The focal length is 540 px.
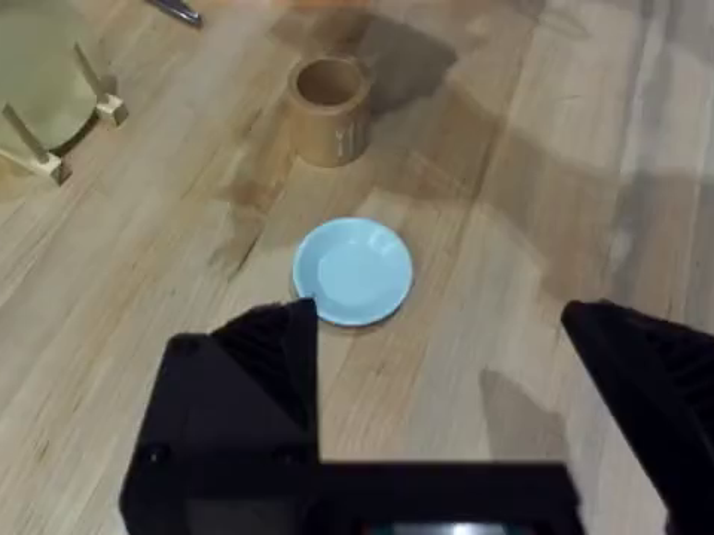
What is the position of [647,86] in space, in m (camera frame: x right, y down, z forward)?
(0.232, -0.144, 0.452)

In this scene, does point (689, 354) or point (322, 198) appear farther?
point (322, 198)

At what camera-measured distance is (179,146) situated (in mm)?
413

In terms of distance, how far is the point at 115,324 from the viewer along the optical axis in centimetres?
34.5

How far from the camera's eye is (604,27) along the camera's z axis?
1.585ft

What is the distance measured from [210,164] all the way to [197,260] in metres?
0.083

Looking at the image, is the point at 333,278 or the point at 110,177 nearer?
the point at 333,278

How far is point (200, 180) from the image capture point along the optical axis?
0.399m

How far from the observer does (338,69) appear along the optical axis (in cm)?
38.5

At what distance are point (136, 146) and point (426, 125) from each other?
8.94 inches

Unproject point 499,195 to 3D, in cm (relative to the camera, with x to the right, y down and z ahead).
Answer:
(10.2, -5.2, 40.1)

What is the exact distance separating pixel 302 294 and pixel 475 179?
159 millimetres

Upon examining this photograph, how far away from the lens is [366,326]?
0.351 metres

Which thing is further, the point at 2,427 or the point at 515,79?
the point at 515,79

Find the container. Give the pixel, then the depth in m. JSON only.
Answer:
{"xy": [330, 109], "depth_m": 0.361}

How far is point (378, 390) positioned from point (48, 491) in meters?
0.200

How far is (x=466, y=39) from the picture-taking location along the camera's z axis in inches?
18.63

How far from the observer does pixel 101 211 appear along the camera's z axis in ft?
1.261
